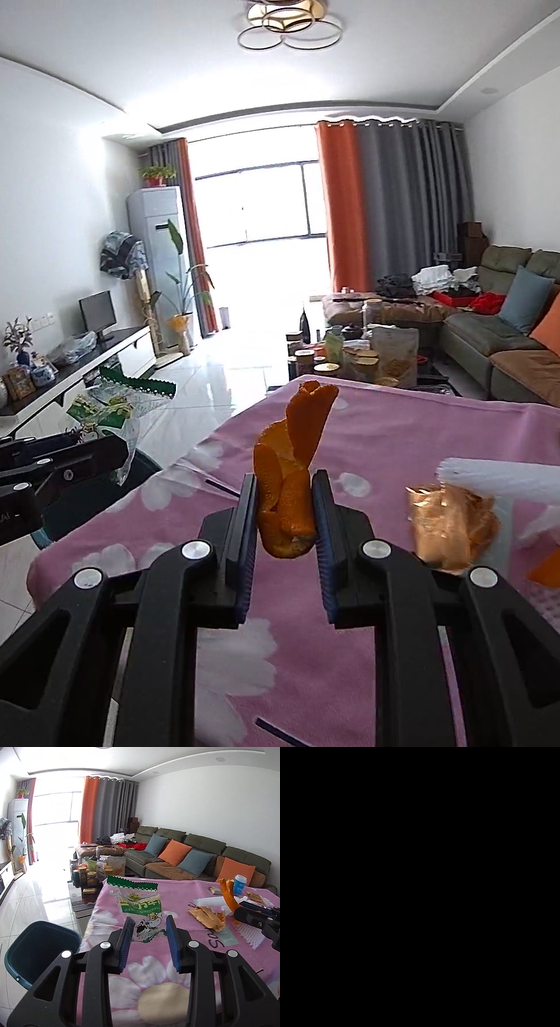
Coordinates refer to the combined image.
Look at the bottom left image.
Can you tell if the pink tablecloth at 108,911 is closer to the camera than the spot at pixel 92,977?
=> no
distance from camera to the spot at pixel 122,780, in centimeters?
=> 288.0 centimeters
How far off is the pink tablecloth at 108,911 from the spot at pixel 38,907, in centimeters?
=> 162.9 centimeters
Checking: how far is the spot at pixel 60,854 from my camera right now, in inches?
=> 136.3 inches
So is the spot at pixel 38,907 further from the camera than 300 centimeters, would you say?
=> no
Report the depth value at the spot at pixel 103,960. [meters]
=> 0.067 meters
